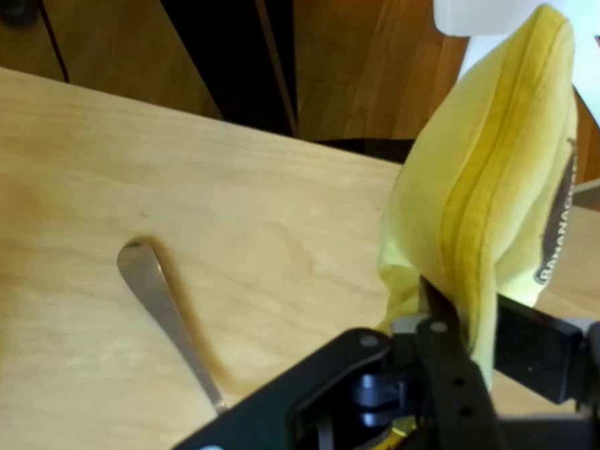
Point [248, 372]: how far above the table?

0.0 cm.

